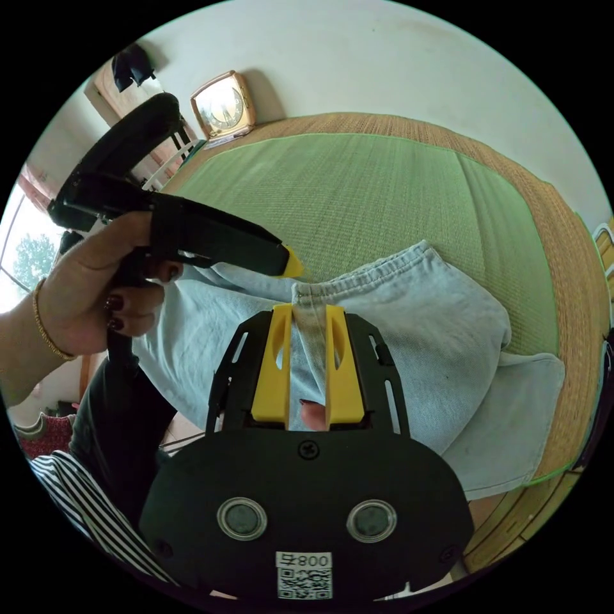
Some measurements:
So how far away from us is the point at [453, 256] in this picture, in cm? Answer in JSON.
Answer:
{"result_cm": 26.9}
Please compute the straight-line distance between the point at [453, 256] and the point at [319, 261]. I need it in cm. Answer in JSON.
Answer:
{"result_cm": 25.9}
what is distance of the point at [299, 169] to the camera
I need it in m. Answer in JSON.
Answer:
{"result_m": 0.442}
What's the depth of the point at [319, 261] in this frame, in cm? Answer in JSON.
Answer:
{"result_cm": 33.1}
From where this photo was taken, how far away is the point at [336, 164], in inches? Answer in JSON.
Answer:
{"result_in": 16.3}
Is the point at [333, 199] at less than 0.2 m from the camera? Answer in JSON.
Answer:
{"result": false}
